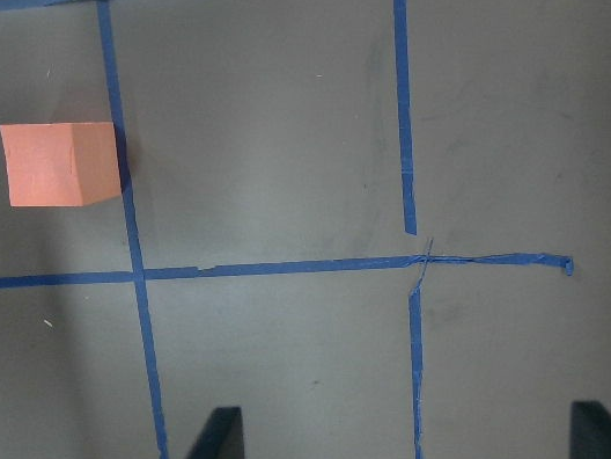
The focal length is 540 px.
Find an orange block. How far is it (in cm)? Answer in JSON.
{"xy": [61, 164], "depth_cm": 40.3}
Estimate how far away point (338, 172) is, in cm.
45.1
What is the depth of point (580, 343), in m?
0.47
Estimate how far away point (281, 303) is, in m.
0.48
